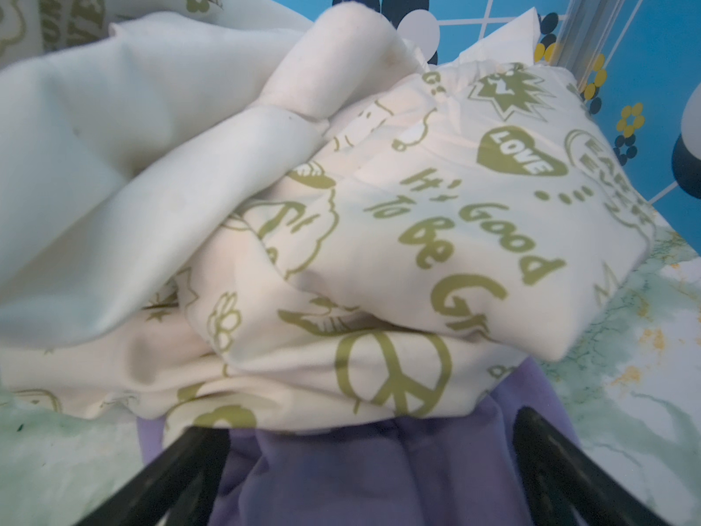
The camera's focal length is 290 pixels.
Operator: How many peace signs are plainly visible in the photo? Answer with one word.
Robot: One
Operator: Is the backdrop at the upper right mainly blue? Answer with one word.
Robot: Yes
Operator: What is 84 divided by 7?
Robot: 84 divided by 7 is 12.
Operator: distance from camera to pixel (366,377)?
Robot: 7.7 cm
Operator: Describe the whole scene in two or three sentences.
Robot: A crumpled cream fabric item with olive-green printed doodles and words lies on top of a purple cloth, on a surface with a green and white marbled pattern. Behind it is a bright blue backdrop with white lines, circles and small flower shapes. Two dark, blurry gripper fingers reach in from the bottom of the view.
